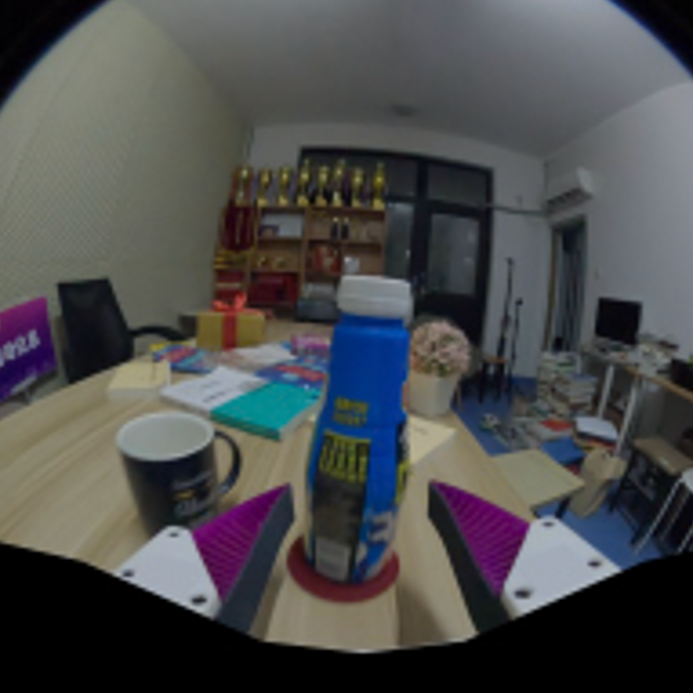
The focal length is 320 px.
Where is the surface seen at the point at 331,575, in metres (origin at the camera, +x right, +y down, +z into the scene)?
(-0.010, 0.125, 0.142)

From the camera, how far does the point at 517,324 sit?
338.5 centimetres

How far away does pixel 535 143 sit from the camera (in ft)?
9.31

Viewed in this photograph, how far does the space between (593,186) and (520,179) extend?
4.214 feet

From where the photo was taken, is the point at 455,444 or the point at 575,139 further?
the point at 575,139

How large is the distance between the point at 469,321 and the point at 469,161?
2.14 m

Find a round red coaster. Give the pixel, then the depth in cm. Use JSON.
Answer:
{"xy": [346, 582], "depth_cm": 14.1}

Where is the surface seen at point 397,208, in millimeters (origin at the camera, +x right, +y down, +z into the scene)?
(597, -1694, 3588)

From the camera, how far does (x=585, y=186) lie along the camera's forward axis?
7.315ft

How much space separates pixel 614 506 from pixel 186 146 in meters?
4.25

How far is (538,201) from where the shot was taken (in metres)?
3.37

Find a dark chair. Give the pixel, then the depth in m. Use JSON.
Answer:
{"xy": [96, 328], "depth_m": 1.190}

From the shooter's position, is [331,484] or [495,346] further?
[495,346]

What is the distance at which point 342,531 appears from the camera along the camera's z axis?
13.0cm

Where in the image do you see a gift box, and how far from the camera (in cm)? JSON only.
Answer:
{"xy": [226, 317], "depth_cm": 84.4}

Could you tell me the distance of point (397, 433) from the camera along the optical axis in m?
0.13

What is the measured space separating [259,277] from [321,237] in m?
0.89

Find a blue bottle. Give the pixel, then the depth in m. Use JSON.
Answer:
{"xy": [361, 426], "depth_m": 0.124}

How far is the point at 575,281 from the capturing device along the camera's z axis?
9.914 ft

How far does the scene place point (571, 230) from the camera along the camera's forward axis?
3007 millimetres

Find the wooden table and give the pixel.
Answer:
(59, 477)

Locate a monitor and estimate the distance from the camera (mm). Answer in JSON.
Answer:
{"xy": [618, 324], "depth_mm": 1870}

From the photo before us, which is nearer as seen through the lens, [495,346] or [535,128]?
[535,128]
